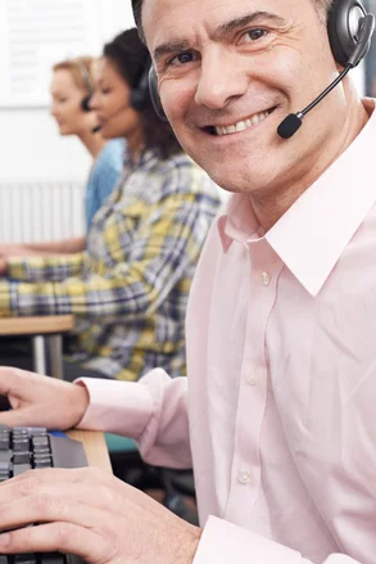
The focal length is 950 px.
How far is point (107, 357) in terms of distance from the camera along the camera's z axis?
90.8 inches

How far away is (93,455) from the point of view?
107cm

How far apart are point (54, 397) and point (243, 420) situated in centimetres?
28

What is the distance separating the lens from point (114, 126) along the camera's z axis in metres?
2.52

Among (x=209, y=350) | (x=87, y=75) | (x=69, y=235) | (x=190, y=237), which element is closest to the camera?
(x=209, y=350)

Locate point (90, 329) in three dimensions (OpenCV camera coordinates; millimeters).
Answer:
(-240, 117, 2330)

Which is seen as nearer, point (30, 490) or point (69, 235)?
point (30, 490)

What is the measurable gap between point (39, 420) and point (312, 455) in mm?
368

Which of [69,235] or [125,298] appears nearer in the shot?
[125,298]

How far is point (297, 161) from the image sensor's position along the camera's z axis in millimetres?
965

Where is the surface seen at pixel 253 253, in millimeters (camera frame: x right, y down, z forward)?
(69, -30, 1006)

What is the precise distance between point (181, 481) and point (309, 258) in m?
1.78

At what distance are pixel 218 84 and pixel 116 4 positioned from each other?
4.91 metres

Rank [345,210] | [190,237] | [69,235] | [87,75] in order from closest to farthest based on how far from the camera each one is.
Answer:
[345,210]
[190,237]
[87,75]
[69,235]

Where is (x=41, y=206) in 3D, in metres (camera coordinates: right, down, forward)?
(-0.87, -0.45, 5.60)

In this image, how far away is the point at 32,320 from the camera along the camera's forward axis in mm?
2053

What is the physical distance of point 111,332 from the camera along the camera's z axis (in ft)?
7.53

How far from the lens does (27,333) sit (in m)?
2.06

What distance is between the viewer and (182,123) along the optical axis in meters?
1.01

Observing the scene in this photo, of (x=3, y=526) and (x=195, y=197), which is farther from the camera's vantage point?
(x=195, y=197)

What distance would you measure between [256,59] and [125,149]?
72.5 inches

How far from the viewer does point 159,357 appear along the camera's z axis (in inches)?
88.9

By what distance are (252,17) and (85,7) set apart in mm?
4891
